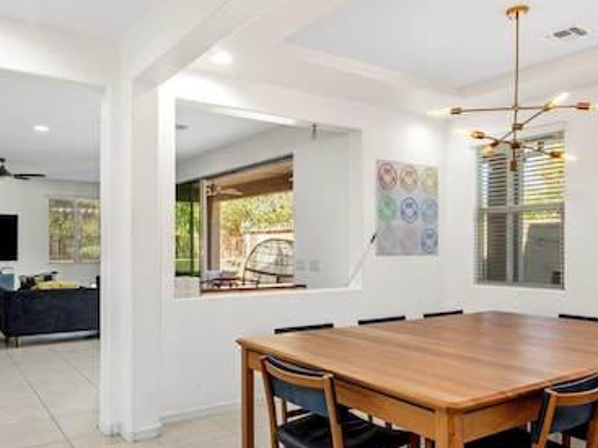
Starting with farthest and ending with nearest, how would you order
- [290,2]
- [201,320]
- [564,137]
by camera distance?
[564,137]
[201,320]
[290,2]

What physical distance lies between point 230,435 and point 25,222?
859 centimetres

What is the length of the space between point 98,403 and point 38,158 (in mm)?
5314

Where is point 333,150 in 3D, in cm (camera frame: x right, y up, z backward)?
(34, 75, -561)

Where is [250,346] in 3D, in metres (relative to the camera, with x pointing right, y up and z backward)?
(-0.26, -0.64, -2.71)

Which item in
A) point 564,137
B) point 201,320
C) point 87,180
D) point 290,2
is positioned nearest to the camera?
point 290,2

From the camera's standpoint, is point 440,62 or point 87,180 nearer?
point 440,62

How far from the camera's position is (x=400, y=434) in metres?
2.33

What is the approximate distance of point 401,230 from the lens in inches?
206

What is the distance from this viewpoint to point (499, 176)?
5.40 m

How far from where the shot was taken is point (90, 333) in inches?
289

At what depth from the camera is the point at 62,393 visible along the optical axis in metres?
4.42

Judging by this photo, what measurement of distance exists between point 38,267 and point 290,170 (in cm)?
629

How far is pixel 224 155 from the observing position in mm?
7545

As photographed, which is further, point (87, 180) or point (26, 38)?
point (87, 180)

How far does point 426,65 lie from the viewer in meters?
4.40

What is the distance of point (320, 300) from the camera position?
4.64 metres

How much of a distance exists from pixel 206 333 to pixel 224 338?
0.17 m

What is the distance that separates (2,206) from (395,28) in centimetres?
912

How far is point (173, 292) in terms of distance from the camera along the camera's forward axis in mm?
3824

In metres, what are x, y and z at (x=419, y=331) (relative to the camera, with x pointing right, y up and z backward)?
(0.72, -0.66, -3.22)

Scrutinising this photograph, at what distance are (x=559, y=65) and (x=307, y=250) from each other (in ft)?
9.57
